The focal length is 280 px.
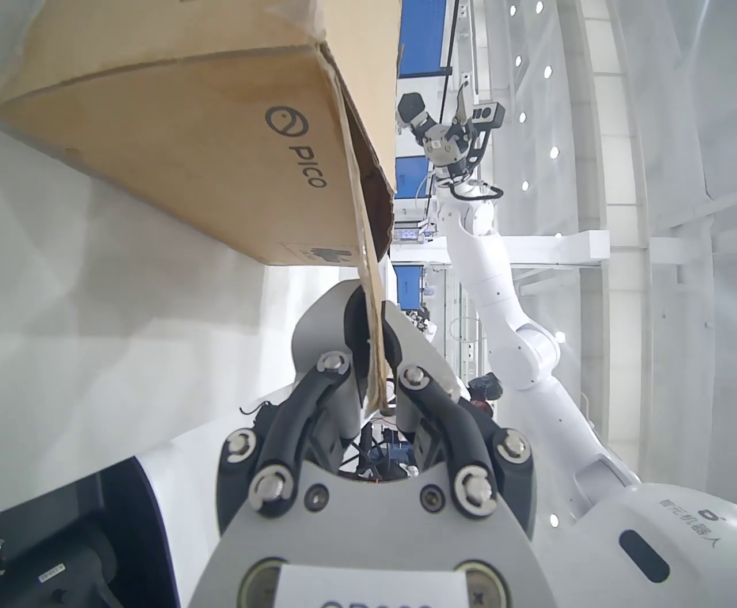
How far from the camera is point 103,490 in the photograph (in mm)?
467

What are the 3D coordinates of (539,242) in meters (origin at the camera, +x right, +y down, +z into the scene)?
(3.216, -1.216, 5.405)

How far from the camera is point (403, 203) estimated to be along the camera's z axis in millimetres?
5177

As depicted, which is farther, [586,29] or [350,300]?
[586,29]

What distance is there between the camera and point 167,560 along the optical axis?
478mm

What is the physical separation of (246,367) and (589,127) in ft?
22.878

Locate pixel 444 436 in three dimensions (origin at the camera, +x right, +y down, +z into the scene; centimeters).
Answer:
(1.7, 3.4, 7.0)

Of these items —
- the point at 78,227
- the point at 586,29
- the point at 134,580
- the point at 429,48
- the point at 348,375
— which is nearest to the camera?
the point at 348,375

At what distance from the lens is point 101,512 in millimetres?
461

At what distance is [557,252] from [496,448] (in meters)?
6.367

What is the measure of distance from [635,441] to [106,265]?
6832 mm

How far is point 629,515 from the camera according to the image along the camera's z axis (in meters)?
0.283

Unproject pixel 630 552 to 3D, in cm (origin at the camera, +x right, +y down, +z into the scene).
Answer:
(26.2, 25.8, 24.7)

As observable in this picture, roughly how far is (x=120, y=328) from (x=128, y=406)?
0.193ft

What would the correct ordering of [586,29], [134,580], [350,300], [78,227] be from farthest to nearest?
[586,29], [134,580], [78,227], [350,300]

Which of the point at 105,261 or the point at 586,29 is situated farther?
the point at 586,29

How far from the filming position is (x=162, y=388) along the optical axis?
224mm

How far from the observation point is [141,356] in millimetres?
208

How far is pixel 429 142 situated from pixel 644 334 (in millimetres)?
6071

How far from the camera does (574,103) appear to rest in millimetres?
4867

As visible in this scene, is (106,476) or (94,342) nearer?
(94,342)

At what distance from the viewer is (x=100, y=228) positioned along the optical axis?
178mm

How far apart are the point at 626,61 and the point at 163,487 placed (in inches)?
297.28
